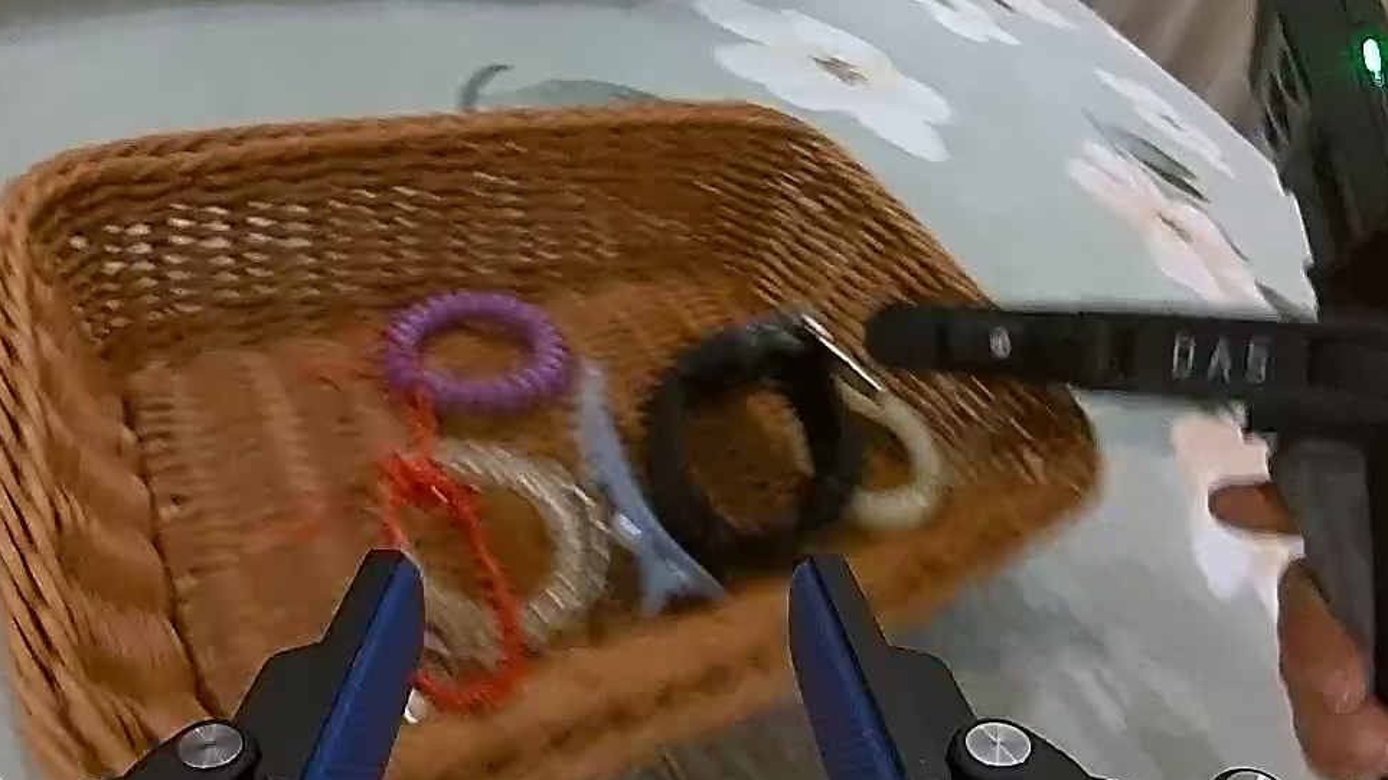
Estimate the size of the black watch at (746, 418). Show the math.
Actual size ~ 6.5 cm
Opposite edges: (731, 327), (771, 564)
Size in the image = sqrt((771 - 731)**2 + (564 - 327)**2) = 240 px
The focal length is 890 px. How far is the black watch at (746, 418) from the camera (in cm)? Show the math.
Depth = focal length * actual size / size in the image = 890 * 6.5 / 240 = 24.1 cm
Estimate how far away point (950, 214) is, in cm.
48.0
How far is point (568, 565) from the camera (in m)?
0.212
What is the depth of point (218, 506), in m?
0.208
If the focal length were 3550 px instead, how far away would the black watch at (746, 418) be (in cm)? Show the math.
Depth = focal length * actual size / size in the image = 3550 * 6.5 / 240 = 96.1 cm
